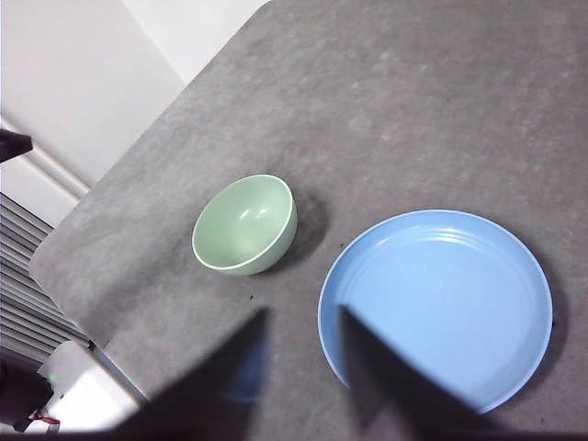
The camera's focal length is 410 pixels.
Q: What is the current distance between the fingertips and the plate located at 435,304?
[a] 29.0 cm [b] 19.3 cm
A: a
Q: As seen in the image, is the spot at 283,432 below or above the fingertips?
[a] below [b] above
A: a
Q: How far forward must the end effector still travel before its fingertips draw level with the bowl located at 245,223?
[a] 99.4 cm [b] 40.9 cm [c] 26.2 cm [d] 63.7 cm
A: b
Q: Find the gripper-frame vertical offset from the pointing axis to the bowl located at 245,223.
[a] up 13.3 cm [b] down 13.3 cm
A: b
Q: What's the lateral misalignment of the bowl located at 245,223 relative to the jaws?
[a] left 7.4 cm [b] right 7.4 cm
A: a
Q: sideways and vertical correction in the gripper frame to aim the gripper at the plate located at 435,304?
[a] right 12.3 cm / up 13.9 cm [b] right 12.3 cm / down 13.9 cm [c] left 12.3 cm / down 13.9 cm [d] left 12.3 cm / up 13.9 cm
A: b
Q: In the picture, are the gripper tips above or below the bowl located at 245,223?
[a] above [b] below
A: b
